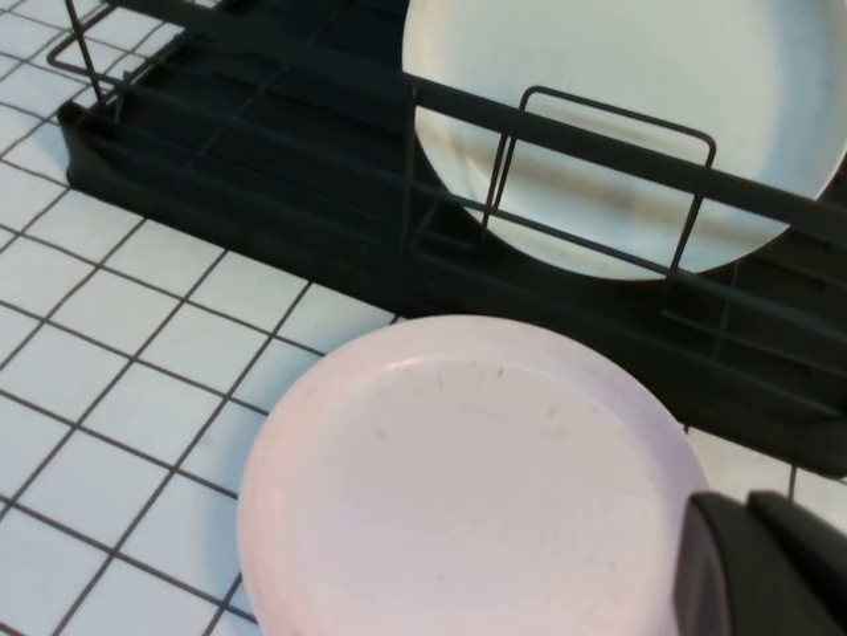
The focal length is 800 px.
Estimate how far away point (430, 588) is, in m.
0.324
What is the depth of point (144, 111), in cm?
48.5
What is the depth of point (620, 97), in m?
0.367
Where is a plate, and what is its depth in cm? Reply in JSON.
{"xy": [463, 492], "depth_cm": 35.2}
